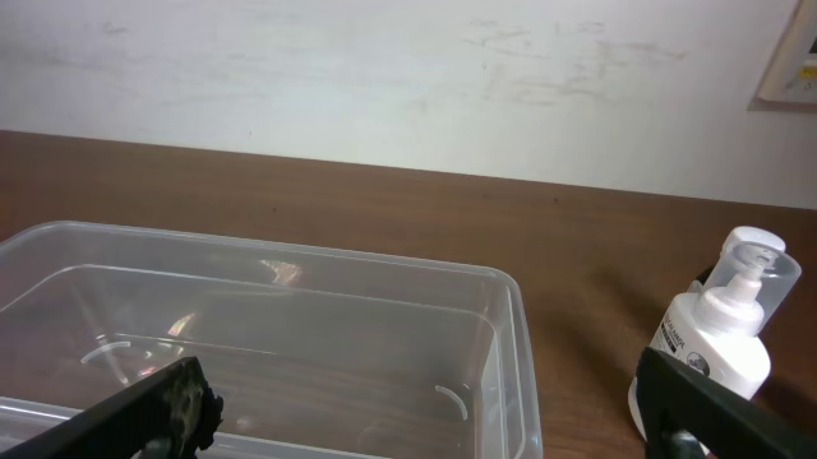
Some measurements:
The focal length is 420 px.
Q1. In this picture, how far from the camera is the container at column 361, row 348? Answer in cm.
A1. Roughly 30.1 cm

Q2. is the container at column 361, row 348 on the gripper's right side
True or false?
A2. False

